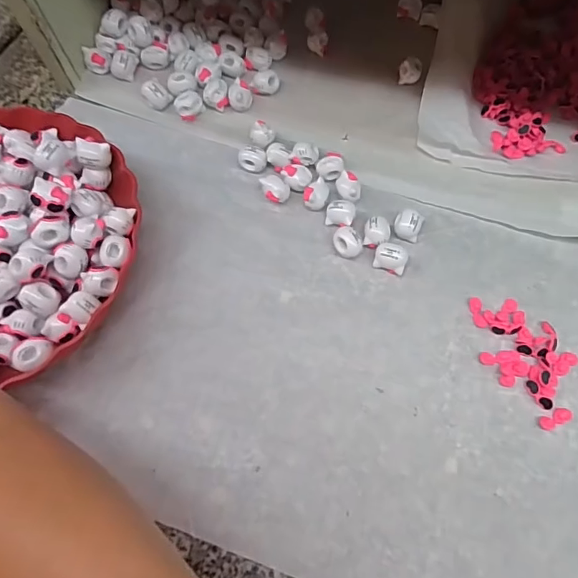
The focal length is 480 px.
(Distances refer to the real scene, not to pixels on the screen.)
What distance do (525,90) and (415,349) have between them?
0.271 meters

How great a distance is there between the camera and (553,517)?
12.10 inches

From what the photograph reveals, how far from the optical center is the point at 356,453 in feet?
1.085

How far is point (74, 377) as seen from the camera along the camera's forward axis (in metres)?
0.363

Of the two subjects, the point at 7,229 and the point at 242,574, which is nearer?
the point at 242,574

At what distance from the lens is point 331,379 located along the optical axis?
0.350m

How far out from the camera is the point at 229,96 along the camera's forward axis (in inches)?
17.01

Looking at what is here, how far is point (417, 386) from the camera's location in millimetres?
345

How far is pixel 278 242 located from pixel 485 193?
18.5 centimetres

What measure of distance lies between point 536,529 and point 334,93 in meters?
0.390

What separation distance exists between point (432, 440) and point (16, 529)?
247 mm

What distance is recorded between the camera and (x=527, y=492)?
12.35 inches

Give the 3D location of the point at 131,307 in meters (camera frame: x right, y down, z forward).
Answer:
(-0.119, 0.014, 0.377)

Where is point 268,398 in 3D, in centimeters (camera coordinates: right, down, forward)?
(-1.3, 7.8, 34.8)

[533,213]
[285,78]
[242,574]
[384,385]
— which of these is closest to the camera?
[242,574]

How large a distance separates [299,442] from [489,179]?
26.9 centimetres

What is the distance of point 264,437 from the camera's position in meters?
0.338

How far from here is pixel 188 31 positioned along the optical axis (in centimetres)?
46.3

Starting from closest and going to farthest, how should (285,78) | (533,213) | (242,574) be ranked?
(242,574) < (533,213) < (285,78)

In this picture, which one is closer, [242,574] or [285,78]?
[242,574]

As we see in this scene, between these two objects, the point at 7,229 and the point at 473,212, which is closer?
the point at 7,229

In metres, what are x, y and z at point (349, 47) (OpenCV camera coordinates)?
(0.061, -0.246, 0.467)

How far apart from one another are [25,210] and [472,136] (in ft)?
1.214
